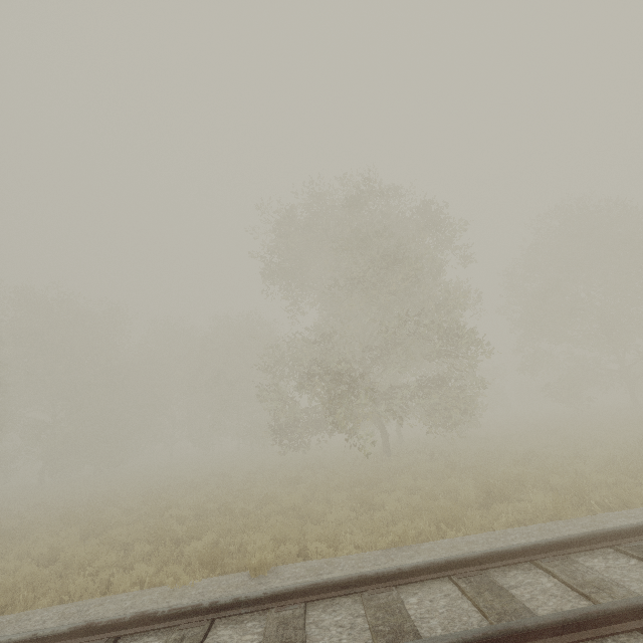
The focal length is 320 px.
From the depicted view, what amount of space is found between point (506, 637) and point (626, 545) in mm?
2993

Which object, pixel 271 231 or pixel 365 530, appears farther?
pixel 271 231

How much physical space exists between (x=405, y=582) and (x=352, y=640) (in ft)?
3.89

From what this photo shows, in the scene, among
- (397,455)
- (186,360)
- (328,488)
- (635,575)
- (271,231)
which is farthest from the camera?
(186,360)

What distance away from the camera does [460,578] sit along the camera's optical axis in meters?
4.31

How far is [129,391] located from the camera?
111 feet

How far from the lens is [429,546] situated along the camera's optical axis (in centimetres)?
593

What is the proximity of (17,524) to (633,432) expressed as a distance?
27.7 m

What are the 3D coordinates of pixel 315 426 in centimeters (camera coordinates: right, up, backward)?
(-35, -667, -2044)

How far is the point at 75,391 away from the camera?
103ft

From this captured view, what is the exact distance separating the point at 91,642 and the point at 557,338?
30.5 m

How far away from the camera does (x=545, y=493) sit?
28.8 feet

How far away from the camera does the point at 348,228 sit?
1683 cm

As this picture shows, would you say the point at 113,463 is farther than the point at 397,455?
Yes

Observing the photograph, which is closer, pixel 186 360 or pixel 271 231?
pixel 271 231

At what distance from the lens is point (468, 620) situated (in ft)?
11.7

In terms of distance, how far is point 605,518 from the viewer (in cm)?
602

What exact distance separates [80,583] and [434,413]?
14430mm

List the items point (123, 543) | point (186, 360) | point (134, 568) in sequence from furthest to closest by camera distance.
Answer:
point (186, 360)
point (123, 543)
point (134, 568)

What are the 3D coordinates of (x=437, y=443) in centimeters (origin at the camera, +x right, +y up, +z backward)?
(724, -761, -2005)

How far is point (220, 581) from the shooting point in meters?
5.71
